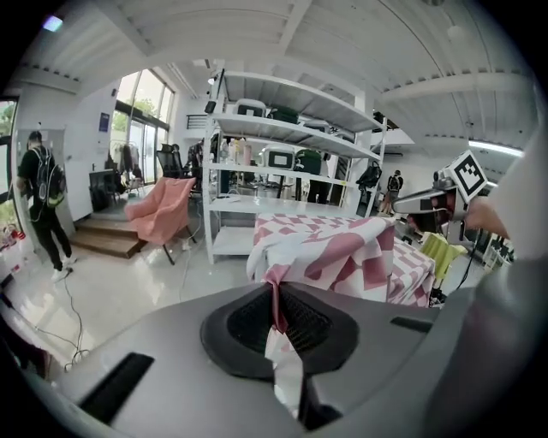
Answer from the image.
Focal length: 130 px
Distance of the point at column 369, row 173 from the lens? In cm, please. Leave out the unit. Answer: 133.5
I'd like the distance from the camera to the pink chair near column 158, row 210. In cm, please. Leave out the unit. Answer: 97.0
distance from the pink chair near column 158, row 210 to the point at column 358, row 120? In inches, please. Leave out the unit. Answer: 93.9
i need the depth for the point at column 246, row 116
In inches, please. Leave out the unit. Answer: 34.1
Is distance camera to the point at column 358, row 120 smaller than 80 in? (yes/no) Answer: Yes.
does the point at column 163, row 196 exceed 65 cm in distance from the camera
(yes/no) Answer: Yes.
